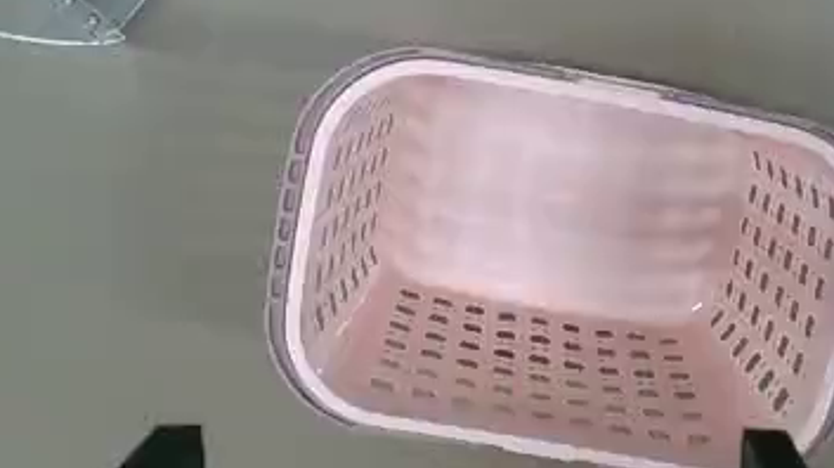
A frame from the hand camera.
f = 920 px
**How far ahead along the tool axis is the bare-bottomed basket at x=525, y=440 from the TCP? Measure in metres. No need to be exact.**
0.31 metres

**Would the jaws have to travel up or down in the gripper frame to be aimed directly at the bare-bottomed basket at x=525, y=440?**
down

